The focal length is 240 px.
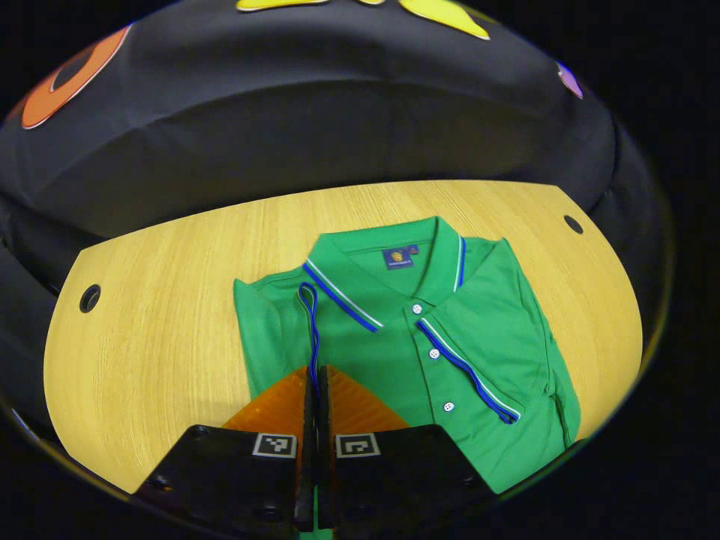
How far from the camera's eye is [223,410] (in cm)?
13.8

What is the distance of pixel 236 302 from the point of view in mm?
198

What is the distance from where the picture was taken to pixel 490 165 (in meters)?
0.331

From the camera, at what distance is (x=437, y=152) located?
29.7 centimetres

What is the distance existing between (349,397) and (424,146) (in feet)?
1.110

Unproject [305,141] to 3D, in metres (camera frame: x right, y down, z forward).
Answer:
(-0.063, -0.191, 0.265)

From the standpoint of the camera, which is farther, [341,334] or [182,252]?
[182,252]

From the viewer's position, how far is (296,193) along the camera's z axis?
0.320 meters

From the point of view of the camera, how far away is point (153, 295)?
0.199 metres

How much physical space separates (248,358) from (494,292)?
23.7 centimetres

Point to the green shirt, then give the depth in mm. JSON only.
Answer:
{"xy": [481, 352], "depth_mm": 177}

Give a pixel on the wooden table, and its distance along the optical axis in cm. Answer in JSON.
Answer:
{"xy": [158, 344], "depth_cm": 16.5}

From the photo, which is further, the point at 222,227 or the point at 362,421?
the point at 222,227

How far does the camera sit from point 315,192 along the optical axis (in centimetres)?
32.3

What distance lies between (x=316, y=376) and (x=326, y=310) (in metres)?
0.083

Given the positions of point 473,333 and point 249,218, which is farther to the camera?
point 249,218

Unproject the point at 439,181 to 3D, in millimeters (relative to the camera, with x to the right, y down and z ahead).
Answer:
(130, -158, 344)

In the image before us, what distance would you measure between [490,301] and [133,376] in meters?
0.366

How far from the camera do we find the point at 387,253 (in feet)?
0.816
